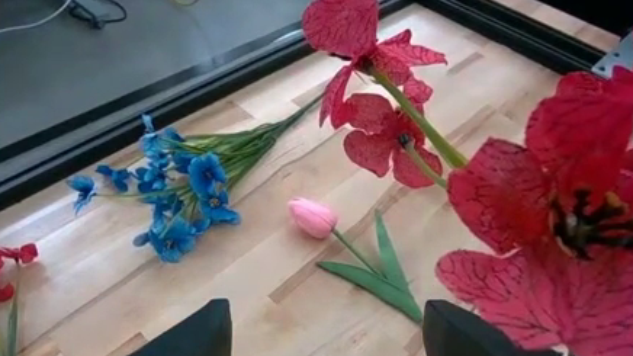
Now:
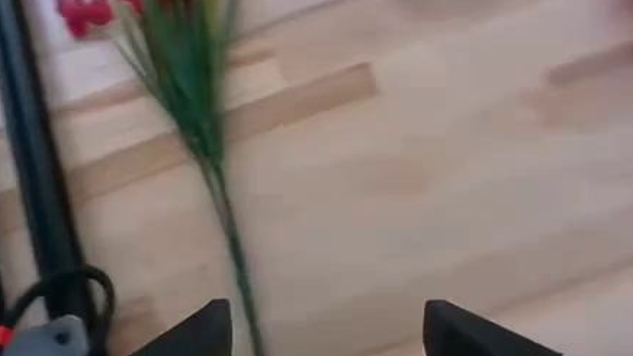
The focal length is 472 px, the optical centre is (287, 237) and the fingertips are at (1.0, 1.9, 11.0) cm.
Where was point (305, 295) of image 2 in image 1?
out of view
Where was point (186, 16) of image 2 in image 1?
out of view
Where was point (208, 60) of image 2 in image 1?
out of view
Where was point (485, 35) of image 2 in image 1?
[219, 285]
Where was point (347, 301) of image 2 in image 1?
out of view
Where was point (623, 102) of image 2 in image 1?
[322, 297]
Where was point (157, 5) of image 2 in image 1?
out of view
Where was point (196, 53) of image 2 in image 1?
out of view
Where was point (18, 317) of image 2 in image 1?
out of view
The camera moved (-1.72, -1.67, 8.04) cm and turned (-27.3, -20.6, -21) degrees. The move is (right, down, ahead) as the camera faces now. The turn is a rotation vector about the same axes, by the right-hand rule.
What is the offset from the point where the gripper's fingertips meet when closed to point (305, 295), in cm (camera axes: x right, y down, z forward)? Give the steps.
In image 1: out of view, so can't triangulate
Depth ≈ 27.3 cm
Right of the camera = (x − centre x) × depth / focal length = (305 − 287) × 27.3 / 472 = 1.0 cm
Down from the camera = (y − centre y) × depth / focal length = (295 − 237) × 27.3 / 472 = 3.4 cm
From the fingertips = (right, down, depth) − fingertips = (1.0, 3.4, 27.3) − (1.0, 1.9, 11.0) = (0.0, 1.5, 16.3) cm
Would the fingertips close on that exact spot? no
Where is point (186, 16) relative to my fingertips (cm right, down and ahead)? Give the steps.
In image 1: out of view, so can't triangulate
Depth ≈ 29.9 cm
Right of the camera = (x − centre x) × depth / focal length = (186 − 287) × 29.9 / 472 = -6.4 cm
Down from the camera = (y − centre y) × depth / focal length = (16 − 237) × 29.9 / 472 = -14.0 cm
From the fingertips = (right, down, depth) − fingertips = (-6.4, -14.0, 29.9) − (1.0, 1.9, 11.0) = (-7.4, -15.9, 18.9) cm
Would the fingertips close on that exact spot? no
